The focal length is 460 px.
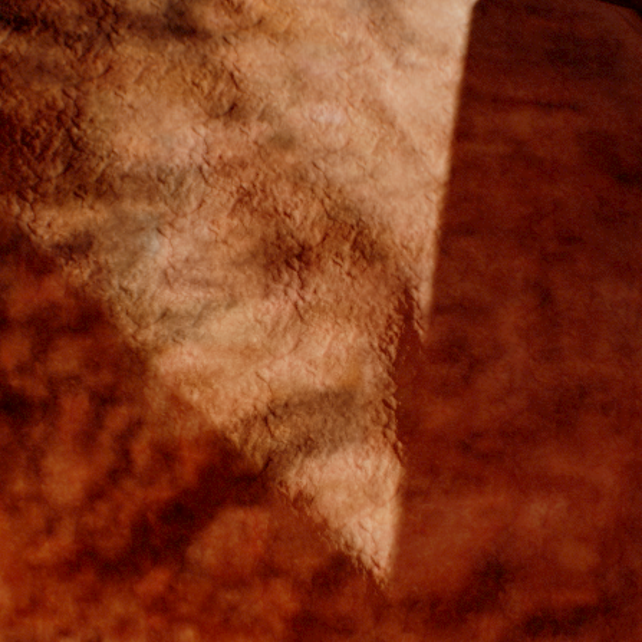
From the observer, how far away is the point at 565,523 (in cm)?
180

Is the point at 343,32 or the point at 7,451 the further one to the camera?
the point at 343,32

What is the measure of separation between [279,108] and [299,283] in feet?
2.66

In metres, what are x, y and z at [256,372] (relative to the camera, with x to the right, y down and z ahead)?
(-0.25, 0.21, 1.77)

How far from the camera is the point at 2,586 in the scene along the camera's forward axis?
174 centimetres

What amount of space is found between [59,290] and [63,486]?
0.76 metres

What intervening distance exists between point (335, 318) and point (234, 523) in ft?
2.94

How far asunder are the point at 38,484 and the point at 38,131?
4.56ft

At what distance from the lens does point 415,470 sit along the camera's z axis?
5.80ft

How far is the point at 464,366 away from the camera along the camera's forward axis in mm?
1933

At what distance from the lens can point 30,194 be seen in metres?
1.83

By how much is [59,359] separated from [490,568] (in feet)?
6.09

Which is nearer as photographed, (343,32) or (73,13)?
(73,13)

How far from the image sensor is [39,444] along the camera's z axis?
1749mm

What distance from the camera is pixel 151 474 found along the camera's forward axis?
1706 mm

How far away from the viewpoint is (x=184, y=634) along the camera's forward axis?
1.67 meters

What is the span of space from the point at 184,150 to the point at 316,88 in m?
0.67

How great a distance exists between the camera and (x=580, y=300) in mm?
2126

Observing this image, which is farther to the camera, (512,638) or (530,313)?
(530,313)

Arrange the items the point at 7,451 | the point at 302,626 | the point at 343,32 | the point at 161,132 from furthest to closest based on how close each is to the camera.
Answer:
the point at 343,32
the point at 161,132
the point at 7,451
the point at 302,626

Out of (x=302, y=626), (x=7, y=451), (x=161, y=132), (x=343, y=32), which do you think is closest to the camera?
(x=302, y=626)

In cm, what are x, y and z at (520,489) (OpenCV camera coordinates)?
(82, 70, 182)

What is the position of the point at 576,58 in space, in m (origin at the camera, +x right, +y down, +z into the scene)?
(1.33, -1.34, 2.55)
